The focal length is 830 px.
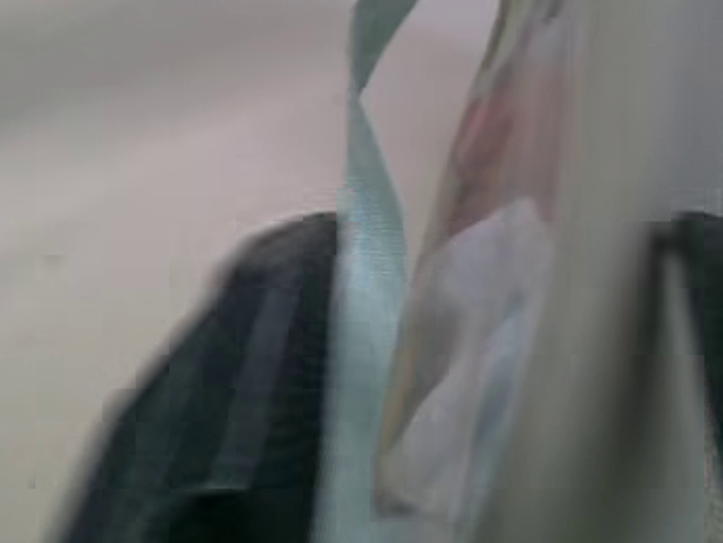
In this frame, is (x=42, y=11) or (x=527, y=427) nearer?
(x=527, y=427)

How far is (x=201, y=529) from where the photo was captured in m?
0.064

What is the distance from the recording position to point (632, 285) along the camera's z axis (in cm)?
9.5

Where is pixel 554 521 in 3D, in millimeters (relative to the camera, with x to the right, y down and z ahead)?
(20, 26, 86)

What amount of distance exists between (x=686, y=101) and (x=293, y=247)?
5.9 centimetres

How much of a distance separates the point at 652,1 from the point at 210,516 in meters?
0.090

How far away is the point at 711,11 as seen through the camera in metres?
0.113

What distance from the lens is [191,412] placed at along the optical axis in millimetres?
69

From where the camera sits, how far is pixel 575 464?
8.8 cm

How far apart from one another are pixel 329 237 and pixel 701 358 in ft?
0.135

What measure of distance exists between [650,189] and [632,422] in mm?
29

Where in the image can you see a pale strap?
[368, 226]

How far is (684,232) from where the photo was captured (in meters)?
0.090

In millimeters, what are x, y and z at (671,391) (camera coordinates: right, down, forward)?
(36, 14, 95)

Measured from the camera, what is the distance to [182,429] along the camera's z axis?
6.8 cm

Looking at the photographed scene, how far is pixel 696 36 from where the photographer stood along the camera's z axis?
11.1 centimetres
